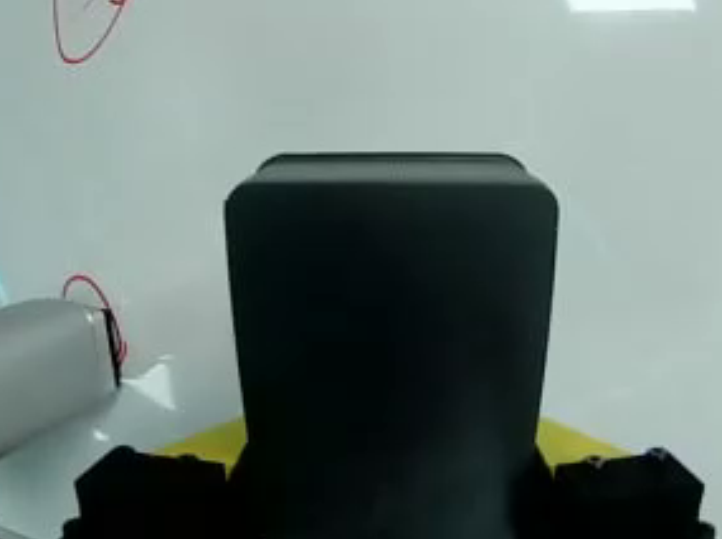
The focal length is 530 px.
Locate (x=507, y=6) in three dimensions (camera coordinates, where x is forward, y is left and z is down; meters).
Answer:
(0.168, -0.052, -0.093)

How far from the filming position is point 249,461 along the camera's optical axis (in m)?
0.096

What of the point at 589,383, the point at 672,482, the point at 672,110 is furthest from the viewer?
the point at 589,383

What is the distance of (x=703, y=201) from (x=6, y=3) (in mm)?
331

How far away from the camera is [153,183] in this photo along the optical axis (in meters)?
0.205

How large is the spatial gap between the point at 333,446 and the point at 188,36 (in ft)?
0.564

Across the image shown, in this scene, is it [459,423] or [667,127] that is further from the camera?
[667,127]

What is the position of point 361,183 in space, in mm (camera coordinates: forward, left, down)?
(76, 0, -12)

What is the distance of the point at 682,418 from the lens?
0.187 meters

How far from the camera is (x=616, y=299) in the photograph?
7.19 inches

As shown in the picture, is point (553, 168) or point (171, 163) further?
point (171, 163)

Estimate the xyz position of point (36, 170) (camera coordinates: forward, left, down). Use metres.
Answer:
(0.215, 0.153, -0.043)

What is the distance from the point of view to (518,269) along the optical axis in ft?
0.256

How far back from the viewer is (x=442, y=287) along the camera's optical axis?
79 mm

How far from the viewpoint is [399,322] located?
0.081m

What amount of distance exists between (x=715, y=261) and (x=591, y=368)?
0.064 metres

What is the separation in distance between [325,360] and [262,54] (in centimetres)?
14.4

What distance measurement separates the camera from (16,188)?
22.0 centimetres

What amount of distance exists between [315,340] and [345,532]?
4.1 cm

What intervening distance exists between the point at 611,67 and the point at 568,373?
115mm

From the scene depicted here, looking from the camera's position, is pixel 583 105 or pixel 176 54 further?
pixel 176 54

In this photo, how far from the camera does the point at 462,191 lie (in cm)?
7.5

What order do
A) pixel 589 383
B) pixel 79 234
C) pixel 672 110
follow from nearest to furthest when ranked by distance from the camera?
pixel 672 110 → pixel 589 383 → pixel 79 234
